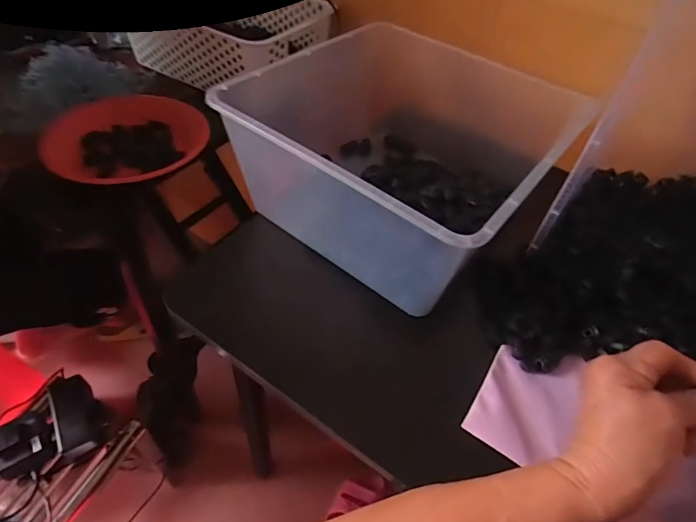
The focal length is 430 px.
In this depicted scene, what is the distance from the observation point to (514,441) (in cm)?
35.0

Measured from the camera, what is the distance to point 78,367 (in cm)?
109.9

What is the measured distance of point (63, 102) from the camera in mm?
579

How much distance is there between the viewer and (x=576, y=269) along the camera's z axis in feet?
1.404

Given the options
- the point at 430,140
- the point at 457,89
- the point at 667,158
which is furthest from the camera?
the point at 667,158

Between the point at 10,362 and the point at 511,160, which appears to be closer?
the point at 511,160

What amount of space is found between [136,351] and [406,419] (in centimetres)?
93.3

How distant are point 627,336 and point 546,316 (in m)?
0.076

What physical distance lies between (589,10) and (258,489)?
109.1 centimetres

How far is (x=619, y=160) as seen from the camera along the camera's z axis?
2.790 feet

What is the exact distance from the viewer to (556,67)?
577mm

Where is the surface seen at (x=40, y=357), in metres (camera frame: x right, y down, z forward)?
(-0.783, 0.245, 1.092)

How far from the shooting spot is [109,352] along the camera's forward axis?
117.8cm

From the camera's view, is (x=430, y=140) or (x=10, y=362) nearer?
(x=430, y=140)

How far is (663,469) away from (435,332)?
0.284m

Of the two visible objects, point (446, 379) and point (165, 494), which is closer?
point (446, 379)

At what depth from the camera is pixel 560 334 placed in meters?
0.411

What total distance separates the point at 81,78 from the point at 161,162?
0.180m

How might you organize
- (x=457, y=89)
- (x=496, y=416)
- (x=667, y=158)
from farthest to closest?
(x=667, y=158) > (x=457, y=89) > (x=496, y=416)

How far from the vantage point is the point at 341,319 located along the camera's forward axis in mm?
594

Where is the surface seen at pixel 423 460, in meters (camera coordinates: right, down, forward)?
(0.093, 0.245, 0.528)

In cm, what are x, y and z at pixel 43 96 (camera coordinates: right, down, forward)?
(-41.0, -22.1, 57.9)

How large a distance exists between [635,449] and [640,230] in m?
0.258
